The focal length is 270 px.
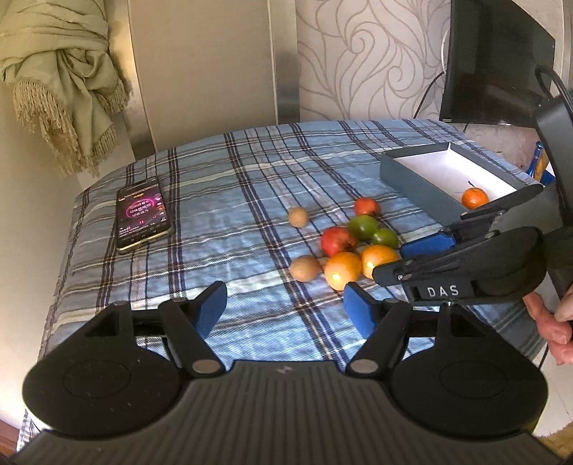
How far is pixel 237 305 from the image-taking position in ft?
0.744

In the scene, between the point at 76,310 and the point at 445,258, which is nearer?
the point at 445,258

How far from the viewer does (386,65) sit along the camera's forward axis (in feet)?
2.046

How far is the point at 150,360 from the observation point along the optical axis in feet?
0.191

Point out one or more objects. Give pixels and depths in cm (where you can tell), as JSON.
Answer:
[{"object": "green curtain", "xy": [60, 72]}, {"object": "phone", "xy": [143, 214], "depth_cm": 33.0}, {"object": "dark TV", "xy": [494, 68]}]

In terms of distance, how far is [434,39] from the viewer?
59.1 centimetres

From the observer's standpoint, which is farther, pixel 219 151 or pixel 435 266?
pixel 219 151

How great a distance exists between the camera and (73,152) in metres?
0.363

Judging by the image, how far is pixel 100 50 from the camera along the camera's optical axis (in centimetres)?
32.7

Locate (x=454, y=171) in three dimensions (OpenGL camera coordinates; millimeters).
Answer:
(294, 92, -392)

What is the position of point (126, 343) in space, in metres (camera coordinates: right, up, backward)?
(-0.046, -0.034, -0.062)

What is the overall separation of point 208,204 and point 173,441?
0.334 m

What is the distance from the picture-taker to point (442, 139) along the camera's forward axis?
525 millimetres

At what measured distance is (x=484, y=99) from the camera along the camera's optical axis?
67.3 cm

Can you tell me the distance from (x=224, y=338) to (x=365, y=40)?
736 mm

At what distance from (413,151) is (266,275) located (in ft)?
1.026

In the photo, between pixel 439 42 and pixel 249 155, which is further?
pixel 439 42

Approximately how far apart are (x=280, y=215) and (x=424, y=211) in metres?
0.187
